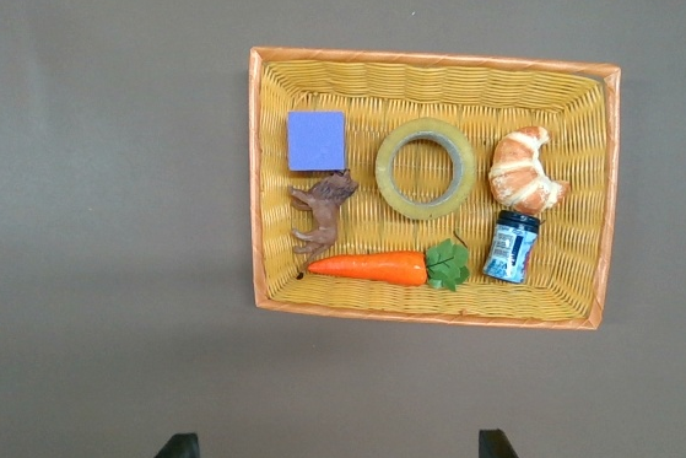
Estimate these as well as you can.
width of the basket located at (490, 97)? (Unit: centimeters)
39.2

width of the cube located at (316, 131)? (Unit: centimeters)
5.8

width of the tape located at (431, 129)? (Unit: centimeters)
11.0

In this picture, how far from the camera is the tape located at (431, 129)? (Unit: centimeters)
51.6

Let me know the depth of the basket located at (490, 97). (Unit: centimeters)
53.8

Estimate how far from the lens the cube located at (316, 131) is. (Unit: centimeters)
49.9

